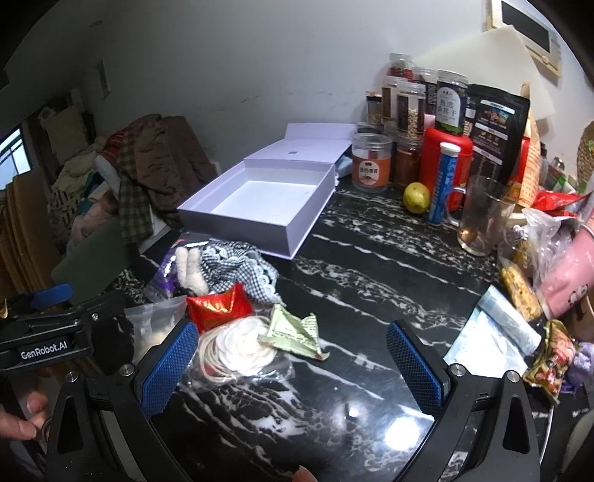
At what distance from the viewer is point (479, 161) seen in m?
0.299

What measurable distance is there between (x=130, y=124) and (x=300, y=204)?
845 millimetres

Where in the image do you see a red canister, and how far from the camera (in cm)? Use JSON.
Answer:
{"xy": [432, 157], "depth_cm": 32.9}

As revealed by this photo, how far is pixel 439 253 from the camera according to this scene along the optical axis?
0.299 m

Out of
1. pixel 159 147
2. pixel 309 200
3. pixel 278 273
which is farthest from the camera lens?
pixel 159 147

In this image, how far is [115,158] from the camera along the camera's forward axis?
61.4 centimetres

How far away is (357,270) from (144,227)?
78.6 cm

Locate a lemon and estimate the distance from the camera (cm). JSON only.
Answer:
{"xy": [416, 198], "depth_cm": 34.7}

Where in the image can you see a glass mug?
(479,219)

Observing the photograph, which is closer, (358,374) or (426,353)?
(426,353)

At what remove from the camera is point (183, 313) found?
0.814ft

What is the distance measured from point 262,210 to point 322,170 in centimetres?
14.8

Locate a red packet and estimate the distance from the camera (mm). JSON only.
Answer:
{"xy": [219, 306], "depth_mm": 220}

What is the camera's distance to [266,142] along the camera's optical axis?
774 mm

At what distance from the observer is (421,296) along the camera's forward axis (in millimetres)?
251

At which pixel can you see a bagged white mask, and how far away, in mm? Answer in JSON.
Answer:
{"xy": [241, 343], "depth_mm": 204}

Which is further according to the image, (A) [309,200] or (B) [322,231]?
(B) [322,231]

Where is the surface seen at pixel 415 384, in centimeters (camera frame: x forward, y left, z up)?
(7.2, -5.0, -5.3)

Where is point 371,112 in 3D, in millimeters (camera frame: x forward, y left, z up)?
(486, -200, 367)

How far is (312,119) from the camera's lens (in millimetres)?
628

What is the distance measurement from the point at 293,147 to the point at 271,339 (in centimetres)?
47.3

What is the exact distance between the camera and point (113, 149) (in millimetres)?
612
